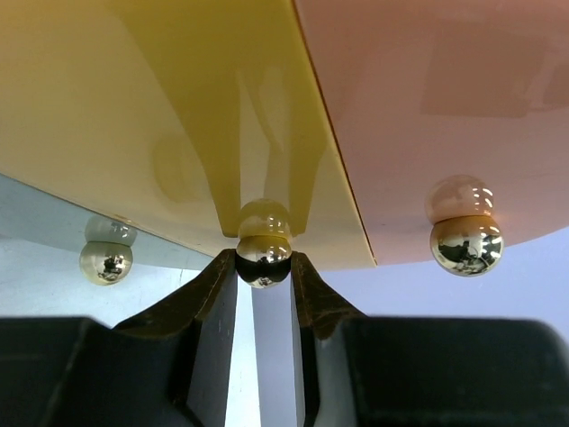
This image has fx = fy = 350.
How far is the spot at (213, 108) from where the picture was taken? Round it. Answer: approximately 0.06 m
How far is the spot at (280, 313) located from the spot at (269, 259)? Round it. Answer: approximately 0.43 m
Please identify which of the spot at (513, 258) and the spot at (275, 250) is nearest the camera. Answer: the spot at (275, 250)
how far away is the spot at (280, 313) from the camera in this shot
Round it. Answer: approximately 0.54 m
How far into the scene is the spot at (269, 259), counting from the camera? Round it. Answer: approximately 0.13 m
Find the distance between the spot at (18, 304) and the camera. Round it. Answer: approximately 0.17 m
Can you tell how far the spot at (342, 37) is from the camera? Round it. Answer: approximately 0.05 m
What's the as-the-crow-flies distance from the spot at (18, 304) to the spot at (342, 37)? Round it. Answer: approximately 0.20 m
